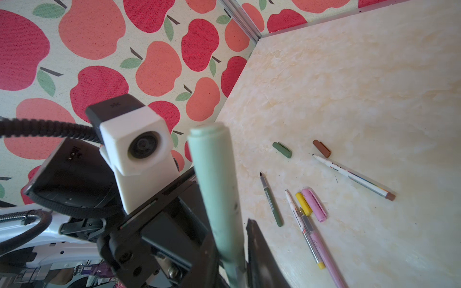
Relative to the lilac-pink pen seen at (327, 259), is steering to the right a move away from or toward it?
Answer: toward
Trimming one side off the image so that the lilac-pink pen seen at (327, 259) is cut out, which side goes, the right or left?
Answer: right
